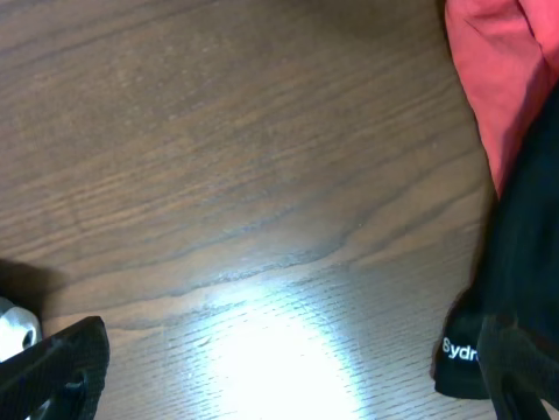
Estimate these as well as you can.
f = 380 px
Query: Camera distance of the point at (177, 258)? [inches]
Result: About 10.2 in.
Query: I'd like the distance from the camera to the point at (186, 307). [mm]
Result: About 265 mm.
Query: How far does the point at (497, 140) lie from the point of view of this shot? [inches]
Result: About 9.1 in.
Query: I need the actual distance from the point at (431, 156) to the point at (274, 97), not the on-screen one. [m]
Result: About 0.108 m.
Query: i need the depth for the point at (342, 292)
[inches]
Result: About 10.1 in.
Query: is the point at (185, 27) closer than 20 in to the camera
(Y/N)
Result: Y.
